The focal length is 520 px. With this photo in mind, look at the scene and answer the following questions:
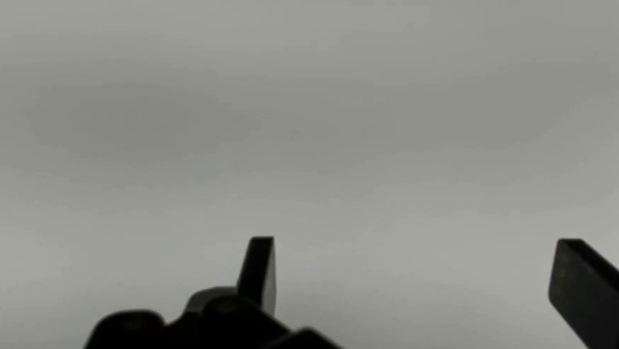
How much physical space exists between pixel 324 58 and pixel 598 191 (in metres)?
0.213

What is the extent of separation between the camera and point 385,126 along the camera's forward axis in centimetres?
35.6

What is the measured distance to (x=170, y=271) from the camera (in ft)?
1.120

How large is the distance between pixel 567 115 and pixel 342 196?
0.169 meters

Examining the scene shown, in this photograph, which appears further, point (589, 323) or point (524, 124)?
point (524, 124)

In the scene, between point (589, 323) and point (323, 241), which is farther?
point (323, 241)

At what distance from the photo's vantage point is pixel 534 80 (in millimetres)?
364

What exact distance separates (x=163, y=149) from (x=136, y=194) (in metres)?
0.035

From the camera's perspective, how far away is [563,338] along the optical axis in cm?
34.8

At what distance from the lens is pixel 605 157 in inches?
14.23

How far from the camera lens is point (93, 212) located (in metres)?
0.343

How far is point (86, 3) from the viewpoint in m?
0.353

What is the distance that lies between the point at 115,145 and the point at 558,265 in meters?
0.284

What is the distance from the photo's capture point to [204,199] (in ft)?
1.136

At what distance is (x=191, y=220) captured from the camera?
34.5 centimetres

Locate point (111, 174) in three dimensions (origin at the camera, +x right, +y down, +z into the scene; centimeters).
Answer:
(-13.1, 0.0, 34.5)

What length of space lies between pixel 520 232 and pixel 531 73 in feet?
0.367

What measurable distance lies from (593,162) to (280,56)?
0.231 metres

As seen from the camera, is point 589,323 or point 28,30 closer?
point 589,323

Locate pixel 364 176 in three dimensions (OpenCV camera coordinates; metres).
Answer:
(0.037, 0.002, 0.352)

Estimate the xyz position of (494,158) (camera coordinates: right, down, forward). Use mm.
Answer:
(129, -11, 358)
